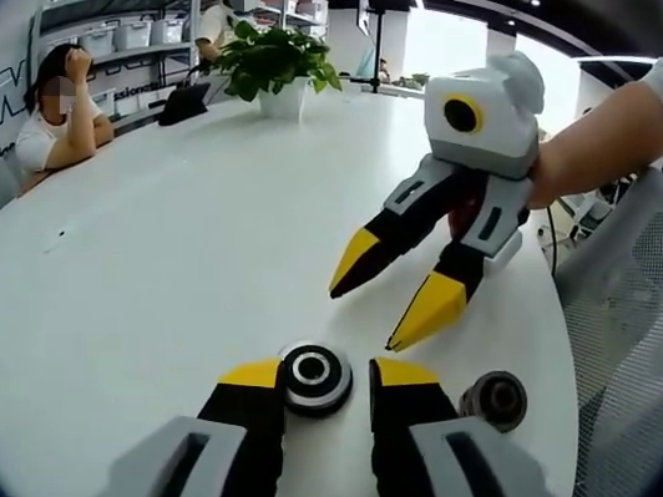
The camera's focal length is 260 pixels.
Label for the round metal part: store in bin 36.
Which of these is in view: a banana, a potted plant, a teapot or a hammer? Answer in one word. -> Plant
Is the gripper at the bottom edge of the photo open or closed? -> It is open.
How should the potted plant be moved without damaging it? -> Hold it by the pot and keep it upright so the leaves aren't crushed.
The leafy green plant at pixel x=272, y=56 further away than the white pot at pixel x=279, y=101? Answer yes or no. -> No
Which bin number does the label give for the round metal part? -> The label says it goes in bin 36.
